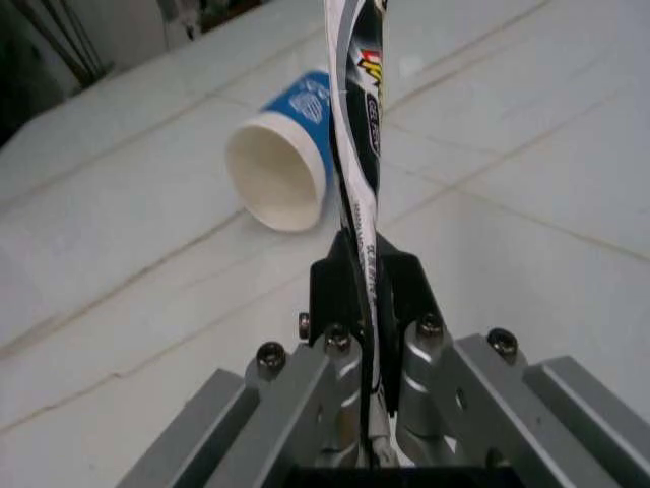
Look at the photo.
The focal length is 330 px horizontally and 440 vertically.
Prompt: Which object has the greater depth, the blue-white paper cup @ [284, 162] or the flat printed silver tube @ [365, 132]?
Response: the blue-white paper cup

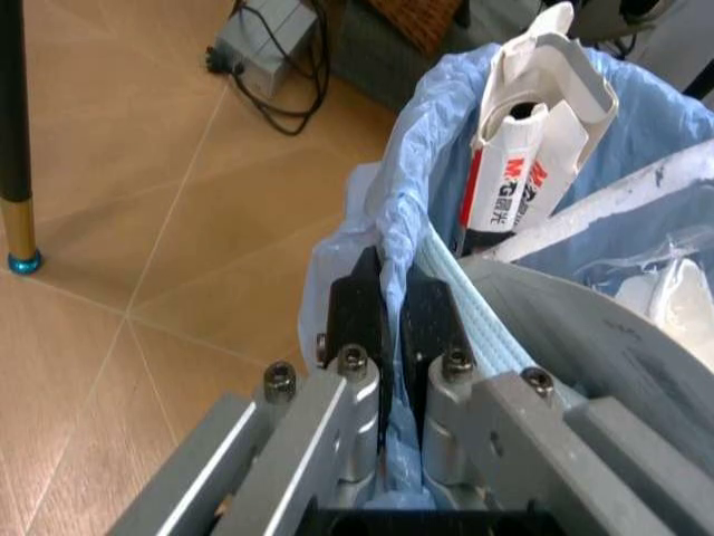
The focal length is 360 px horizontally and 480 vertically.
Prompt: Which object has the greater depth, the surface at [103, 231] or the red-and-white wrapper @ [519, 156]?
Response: the surface at [103, 231]

